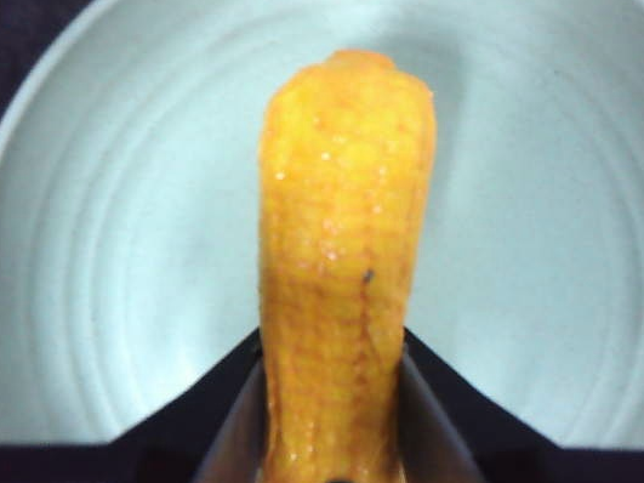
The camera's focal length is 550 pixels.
In terms of distance from the camera, by what margin does the spot at pixel (486, 63) exceed the spot at pixel (298, 380)?
4.6 cm
Check which of the spot at pixel (346, 276) and the spot at pixel (482, 166) is farther from the camera.
The spot at pixel (482, 166)
For this image, determine the depth of the spot at pixel (371, 219).
10.0 cm
Tell me the distance from the viewpoint to the spot at pixel (574, 26).
14.2 cm
How far from the camera would you say the spot at pixel (69, 47) is?
13.3 cm
